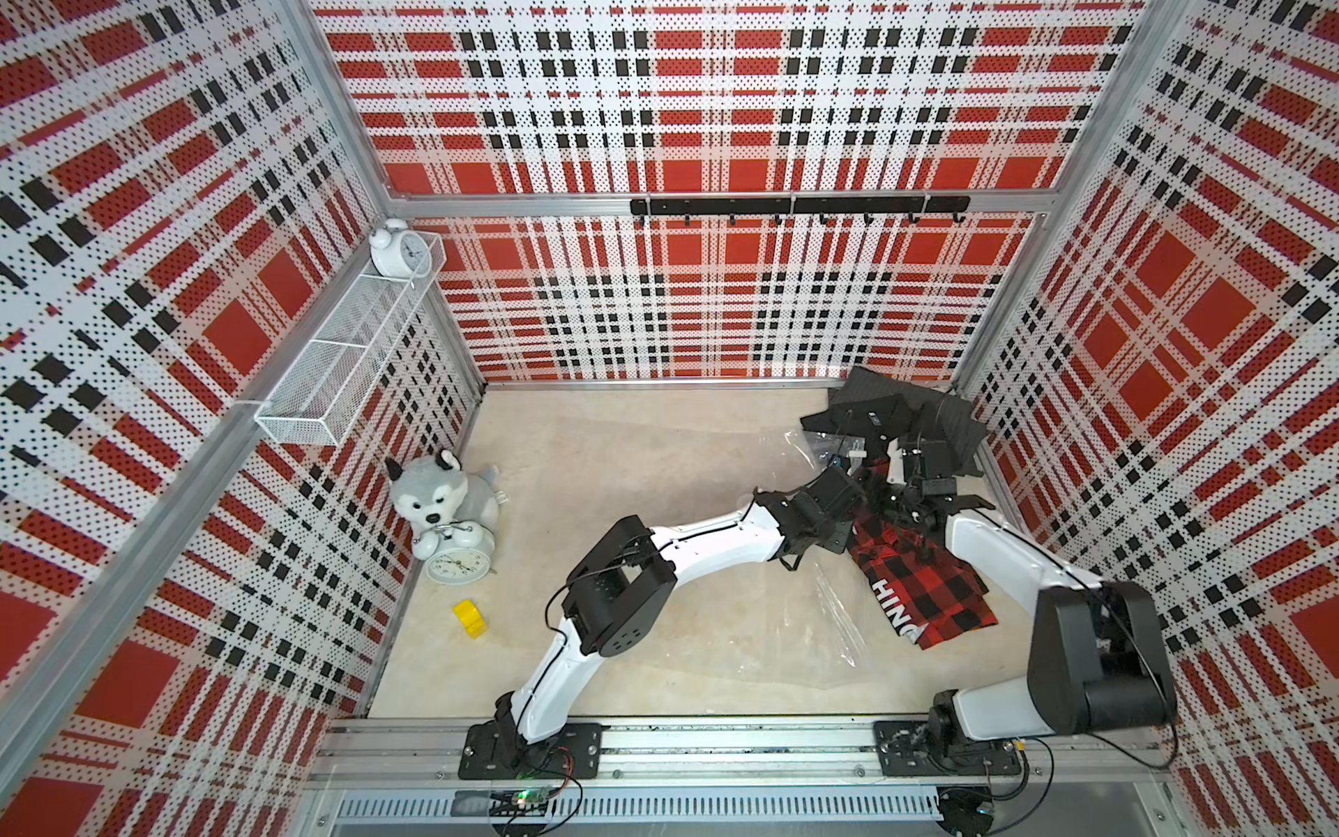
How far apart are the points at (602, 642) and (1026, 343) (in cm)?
101.2
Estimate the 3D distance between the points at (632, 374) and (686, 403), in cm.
17.5
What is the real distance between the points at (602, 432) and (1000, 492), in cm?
87.2
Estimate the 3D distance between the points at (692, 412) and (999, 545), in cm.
75.8
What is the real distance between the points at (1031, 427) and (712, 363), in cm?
70.2
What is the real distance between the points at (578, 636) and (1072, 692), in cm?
46.4
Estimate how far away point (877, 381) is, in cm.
121.8
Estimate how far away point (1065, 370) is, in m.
0.94
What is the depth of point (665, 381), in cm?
130.1
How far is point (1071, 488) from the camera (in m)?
0.92
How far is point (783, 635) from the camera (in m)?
0.86
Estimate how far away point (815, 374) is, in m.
1.28
